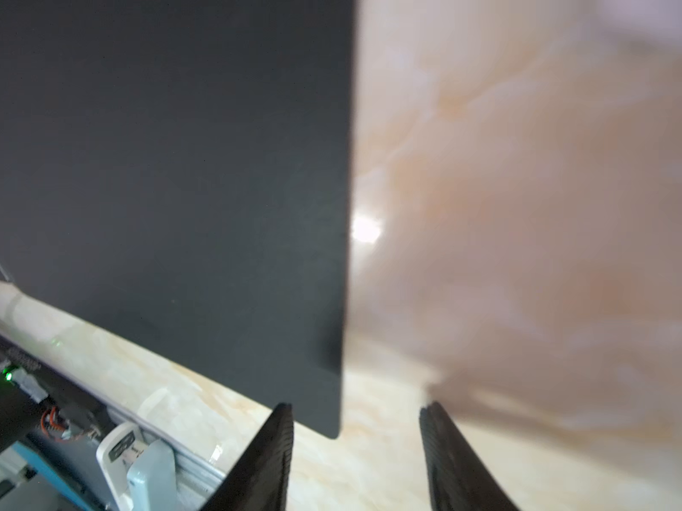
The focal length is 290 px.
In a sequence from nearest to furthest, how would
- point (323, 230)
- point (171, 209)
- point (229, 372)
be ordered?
point (323, 230) < point (171, 209) < point (229, 372)

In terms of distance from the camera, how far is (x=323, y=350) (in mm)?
109

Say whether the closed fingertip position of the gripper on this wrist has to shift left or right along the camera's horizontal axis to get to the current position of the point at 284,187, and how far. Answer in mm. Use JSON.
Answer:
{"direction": "left", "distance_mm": 20}

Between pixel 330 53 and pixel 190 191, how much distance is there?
0.064 metres

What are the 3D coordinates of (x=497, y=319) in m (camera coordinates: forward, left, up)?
(0.074, -0.042, -0.016)

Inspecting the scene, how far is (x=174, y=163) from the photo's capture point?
0.096 metres

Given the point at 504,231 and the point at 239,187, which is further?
the point at 239,187

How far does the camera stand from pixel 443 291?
77 millimetres

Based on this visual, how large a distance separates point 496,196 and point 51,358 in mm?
390

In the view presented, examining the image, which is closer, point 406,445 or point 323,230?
point 323,230

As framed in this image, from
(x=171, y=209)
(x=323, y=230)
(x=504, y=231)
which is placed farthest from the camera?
(x=171, y=209)

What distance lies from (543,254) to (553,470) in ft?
0.244

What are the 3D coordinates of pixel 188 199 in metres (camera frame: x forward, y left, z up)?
(0.102, 0.052, 0.018)

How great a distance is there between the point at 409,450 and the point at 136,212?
142 millimetres

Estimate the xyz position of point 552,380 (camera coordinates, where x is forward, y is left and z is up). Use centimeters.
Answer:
(7.5, -5.8, -3.2)

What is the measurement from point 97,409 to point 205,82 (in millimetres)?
314

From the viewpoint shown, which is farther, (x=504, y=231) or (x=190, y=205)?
(x=190, y=205)

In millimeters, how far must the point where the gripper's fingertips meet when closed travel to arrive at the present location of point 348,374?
18

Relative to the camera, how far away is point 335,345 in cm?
10.5

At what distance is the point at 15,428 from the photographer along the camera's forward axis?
0.273m

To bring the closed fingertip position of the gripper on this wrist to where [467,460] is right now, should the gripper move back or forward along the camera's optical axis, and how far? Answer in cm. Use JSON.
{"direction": "back", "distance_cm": 2.8}

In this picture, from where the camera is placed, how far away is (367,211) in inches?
3.00

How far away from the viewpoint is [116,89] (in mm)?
93

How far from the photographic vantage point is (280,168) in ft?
0.264

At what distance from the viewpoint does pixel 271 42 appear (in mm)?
66

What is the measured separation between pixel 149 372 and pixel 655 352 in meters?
0.245

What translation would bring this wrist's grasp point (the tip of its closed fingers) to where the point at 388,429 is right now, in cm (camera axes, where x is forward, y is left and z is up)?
(2.2, -1.5, -1.6)
